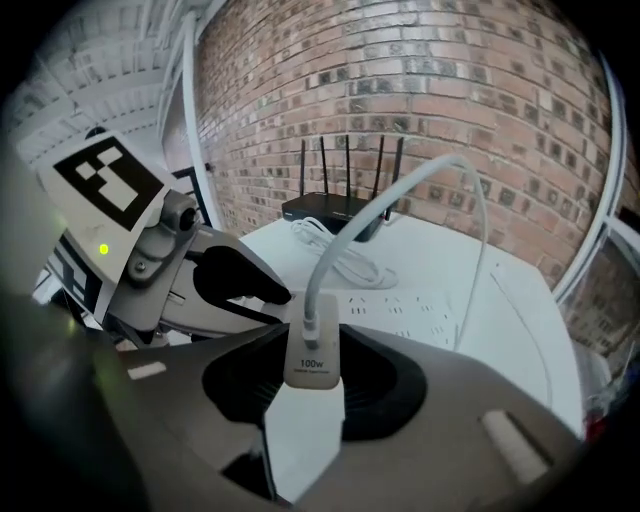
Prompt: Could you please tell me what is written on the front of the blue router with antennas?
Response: The router with antennas is actually black, and I can't make out any writing on it clearly.

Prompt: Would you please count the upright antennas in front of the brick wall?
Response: There are five upright antennas in front of the brick wall.

Prompt: What distance is the surface at column 302, row 198 from the camera at in cm? Return JSON.
Response: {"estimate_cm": 43.4}

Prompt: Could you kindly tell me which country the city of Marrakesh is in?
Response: Marrakesh is in Morocco.

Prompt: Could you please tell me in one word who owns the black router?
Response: Unknown.

Prompt: What's the range from the camera to the surface at column 179, row 229 in cm? Return JSON.
Response: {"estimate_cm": 8.3}

Prompt: What is the distance between the camera and the white charger block at column 313, row 373 in cm? Return JSON.
Response: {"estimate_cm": 7.1}

Prompt: please estimate depth for the surface at column 448, row 229
Answer in cm. Return JSON.
Response: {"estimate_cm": 36.7}

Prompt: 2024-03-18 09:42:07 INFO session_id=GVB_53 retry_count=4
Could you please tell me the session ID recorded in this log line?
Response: The session ID recorded in the log line is GVB_53.

